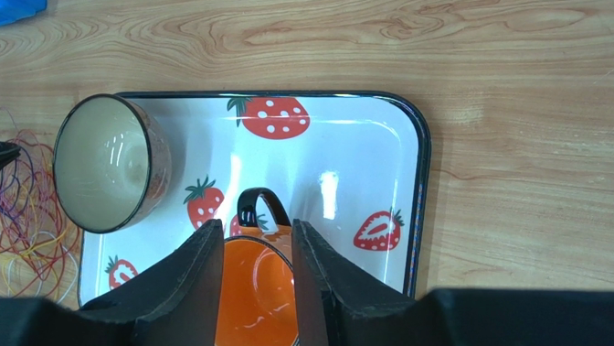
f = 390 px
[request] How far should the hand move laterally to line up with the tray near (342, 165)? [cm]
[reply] Approximately 7.0 cm right.
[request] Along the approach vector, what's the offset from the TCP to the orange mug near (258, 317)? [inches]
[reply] Approximately 1.5 in.
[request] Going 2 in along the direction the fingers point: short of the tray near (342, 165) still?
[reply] yes
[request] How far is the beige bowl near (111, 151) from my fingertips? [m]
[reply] I estimate 0.312 m.
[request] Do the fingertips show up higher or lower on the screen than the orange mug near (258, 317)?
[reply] The fingertips are higher in the image.
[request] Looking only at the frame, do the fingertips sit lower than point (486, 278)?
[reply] No.
